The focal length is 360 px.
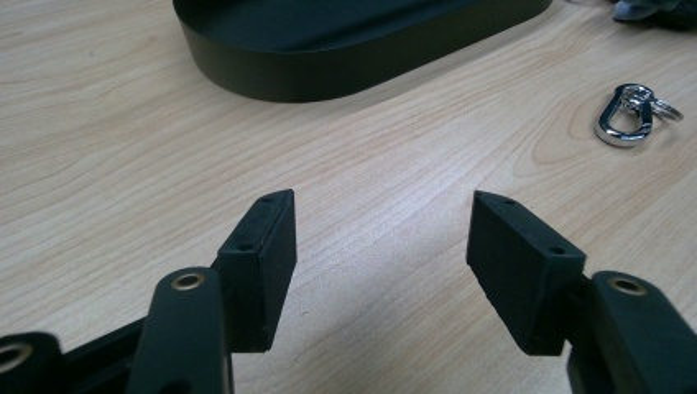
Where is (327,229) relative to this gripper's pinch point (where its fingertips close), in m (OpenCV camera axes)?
(-0.018, 0.006, 0.038)

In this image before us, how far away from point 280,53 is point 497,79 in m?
0.128

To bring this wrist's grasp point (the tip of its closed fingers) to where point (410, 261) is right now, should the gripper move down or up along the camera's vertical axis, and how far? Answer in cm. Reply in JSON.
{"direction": "down", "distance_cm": 1.8}

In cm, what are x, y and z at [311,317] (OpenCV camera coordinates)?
(-1.4, 4.4, 12.9)

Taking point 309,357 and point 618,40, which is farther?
point 618,40

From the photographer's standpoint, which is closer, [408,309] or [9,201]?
[408,309]

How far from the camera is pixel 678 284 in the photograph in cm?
13.6

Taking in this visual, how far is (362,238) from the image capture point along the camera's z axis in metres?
0.149

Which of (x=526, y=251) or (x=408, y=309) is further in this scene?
(x=408, y=309)

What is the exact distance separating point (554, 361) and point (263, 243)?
10.8cm

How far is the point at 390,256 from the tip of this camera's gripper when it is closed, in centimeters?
3.5

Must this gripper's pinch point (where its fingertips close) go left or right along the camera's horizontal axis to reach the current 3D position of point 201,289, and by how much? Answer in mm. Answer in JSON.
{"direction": "left", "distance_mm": 36}

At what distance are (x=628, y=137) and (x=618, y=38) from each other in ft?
0.359

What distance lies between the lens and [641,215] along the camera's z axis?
0.155 m

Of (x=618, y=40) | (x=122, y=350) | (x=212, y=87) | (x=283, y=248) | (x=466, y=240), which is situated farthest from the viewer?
(x=618, y=40)

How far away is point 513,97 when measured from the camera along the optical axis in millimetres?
203

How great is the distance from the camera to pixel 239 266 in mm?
71

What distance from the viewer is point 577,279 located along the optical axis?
70 mm

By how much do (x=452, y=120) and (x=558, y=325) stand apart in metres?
0.137

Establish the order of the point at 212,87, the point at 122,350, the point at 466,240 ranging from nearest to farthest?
the point at 122,350 → the point at 466,240 → the point at 212,87

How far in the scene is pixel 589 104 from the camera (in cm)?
19.9

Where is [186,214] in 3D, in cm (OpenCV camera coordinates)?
(-7.1, 0.7, 15.6)

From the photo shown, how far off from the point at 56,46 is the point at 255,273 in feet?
0.865

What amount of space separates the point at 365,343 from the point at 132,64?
21.8 centimetres

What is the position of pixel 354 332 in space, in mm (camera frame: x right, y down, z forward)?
(2, 48, 126)

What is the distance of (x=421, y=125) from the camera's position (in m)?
0.189

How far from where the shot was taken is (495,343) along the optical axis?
0.124 meters
